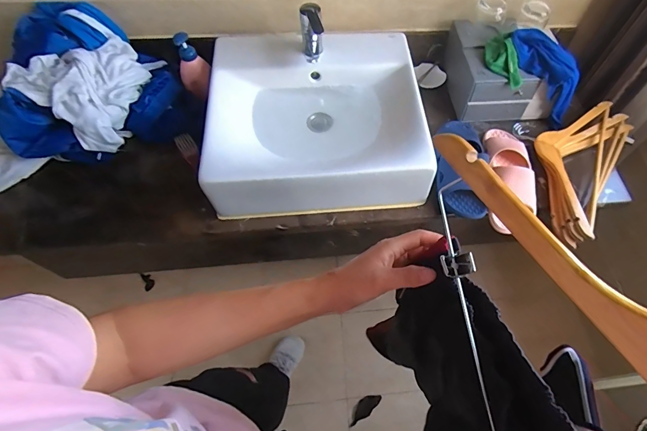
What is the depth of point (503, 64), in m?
0.835
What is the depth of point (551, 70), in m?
0.839
